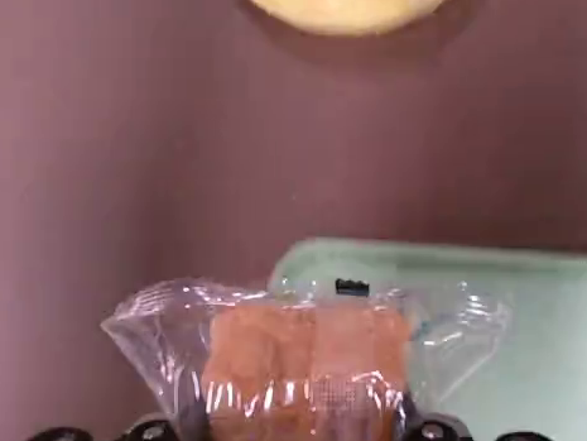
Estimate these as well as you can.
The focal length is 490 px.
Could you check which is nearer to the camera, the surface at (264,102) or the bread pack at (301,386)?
the bread pack at (301,386)
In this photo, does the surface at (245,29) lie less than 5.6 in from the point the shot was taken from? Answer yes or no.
no
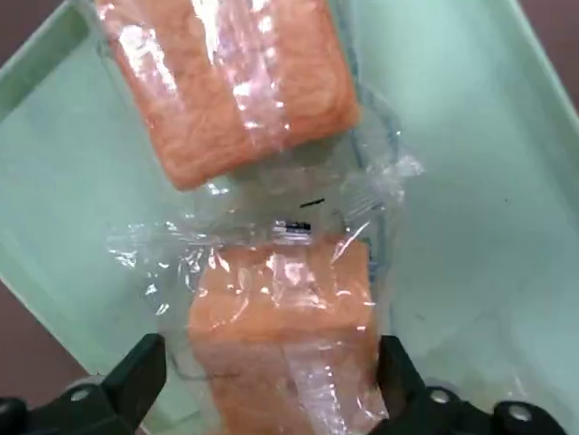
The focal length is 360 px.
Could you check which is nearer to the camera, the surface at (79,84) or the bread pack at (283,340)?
the bread pack at (283,340)
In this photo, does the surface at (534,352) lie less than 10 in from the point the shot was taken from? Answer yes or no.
yes
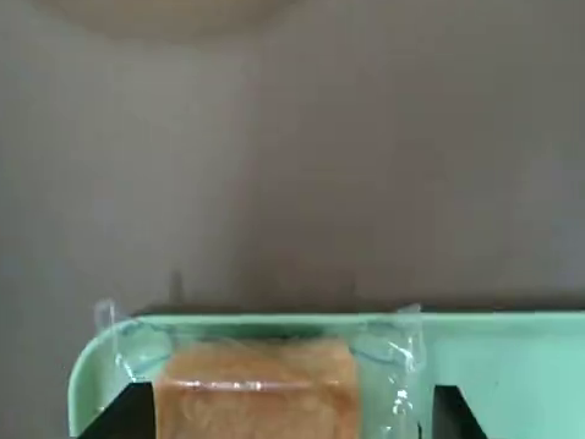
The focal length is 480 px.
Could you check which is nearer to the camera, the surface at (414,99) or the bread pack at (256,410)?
the bread pack at (256,410)
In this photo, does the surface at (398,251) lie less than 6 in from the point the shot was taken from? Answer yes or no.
no
